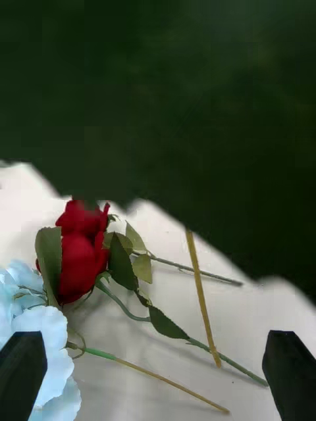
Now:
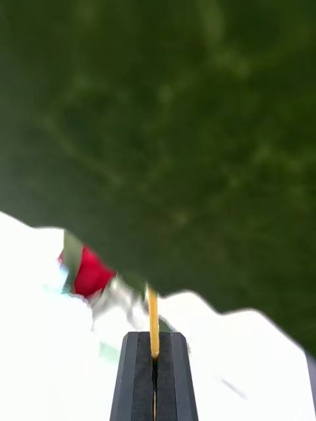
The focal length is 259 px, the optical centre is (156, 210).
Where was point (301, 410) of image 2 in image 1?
out of view
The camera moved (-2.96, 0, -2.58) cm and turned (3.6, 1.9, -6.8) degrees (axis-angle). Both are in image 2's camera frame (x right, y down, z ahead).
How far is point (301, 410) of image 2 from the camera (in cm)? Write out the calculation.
Match in image 1: out of view, so can't triangulate
Depth ≈ 36.3 cm
